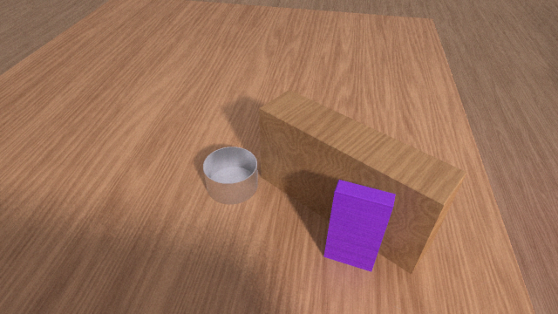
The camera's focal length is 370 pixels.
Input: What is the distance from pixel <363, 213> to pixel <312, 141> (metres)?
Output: 0.099 m
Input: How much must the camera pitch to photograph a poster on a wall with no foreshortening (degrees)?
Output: 42°
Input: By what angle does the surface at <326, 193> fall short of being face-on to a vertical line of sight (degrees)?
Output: 90°
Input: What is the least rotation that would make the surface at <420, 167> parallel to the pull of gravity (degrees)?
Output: 90°
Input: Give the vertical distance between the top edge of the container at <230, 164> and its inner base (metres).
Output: 0.037 m
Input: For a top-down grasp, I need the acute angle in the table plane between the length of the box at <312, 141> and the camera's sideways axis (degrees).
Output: 41°
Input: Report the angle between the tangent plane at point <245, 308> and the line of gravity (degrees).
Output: 90°
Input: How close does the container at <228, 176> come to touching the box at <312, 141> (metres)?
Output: 0.007 m
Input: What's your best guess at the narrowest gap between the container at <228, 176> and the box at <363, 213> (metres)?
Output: 0.122 m
